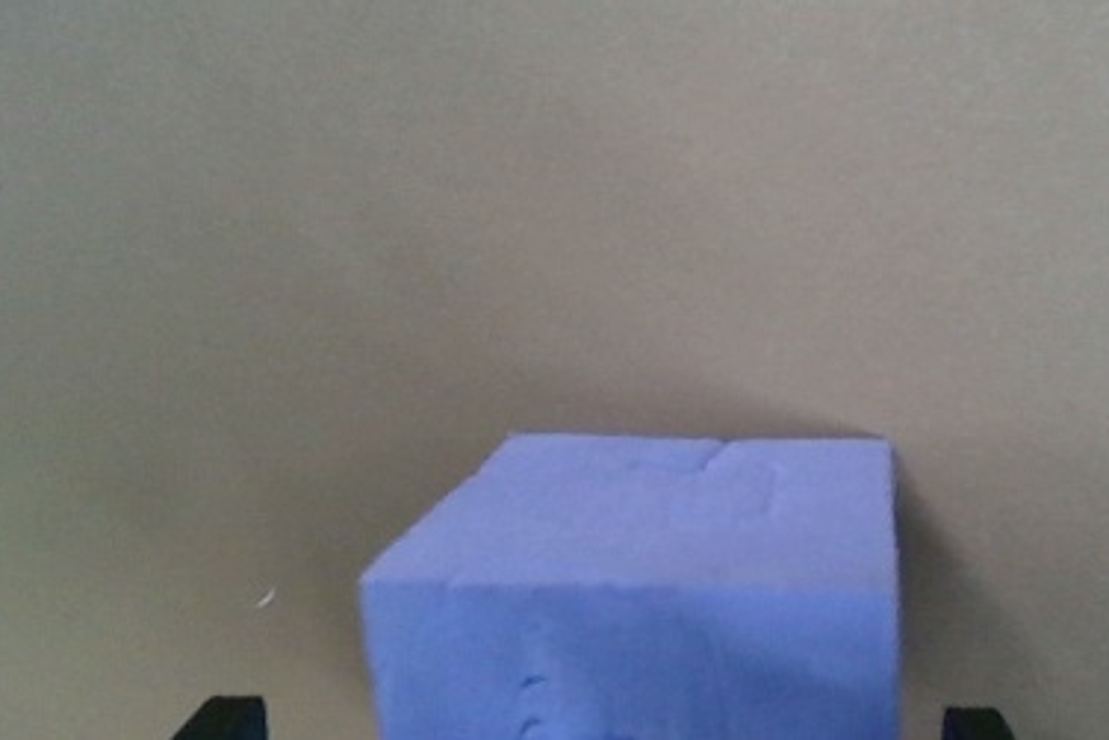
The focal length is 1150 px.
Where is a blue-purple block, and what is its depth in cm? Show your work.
Pixel: (632, 635)
Endpoints: (385, 739), (895, 725)
Apparent size = √((895 − 385)² + (739 − 725)²) = 510 px
Actual size ≈ 5.6 cm
Distance = focal length × actual size / apparent size = 1150 × 5.6 / 510 = 12.6 cm
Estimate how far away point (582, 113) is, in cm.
17.5
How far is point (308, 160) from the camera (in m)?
0.18
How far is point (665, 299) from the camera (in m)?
0.18
